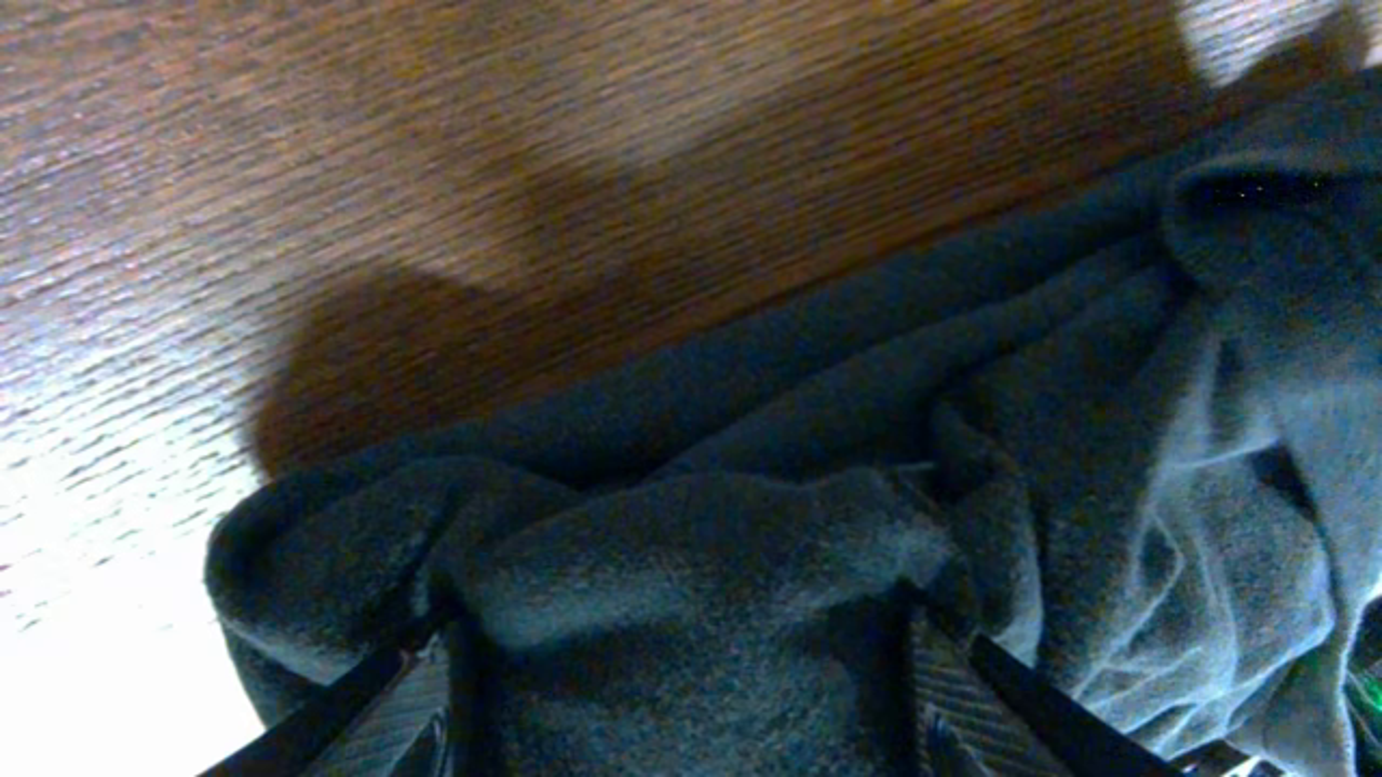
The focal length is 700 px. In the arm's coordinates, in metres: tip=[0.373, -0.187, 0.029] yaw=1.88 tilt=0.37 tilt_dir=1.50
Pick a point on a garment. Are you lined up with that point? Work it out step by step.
Garment: pixel (692, 583)
Going straight down, the gripper lands at: (687, 637)
Gap right in the image ≈ -0.002 m
Gap up in the image ≈ 0.017 m
Image right, in the arm's axes = (cos(yaw), sin(yaw)) = (cos(1.88), sin(1.88)) = (-0.304, 0.953)
Image up, in the arm's axes = (-sin(yaw), cos(yaw)) = (-0.953, -0.304)
Move = gap right * image right + gap up * image up = -0.002 * (-0.304, 0.953) + 0.017 * (-0.953, -0.304) = (-0.016, -0.007) m
New position = tip + move = (0.373, -0.187) + (-0.016, -0.007) = (0.357, -0.194) m
Distance to move = sqrt((-0.016)^2 + (-0.007)^2) = 0.017 m
Lined up (within 0.02 m)? 0.017 < 0.02, so yes
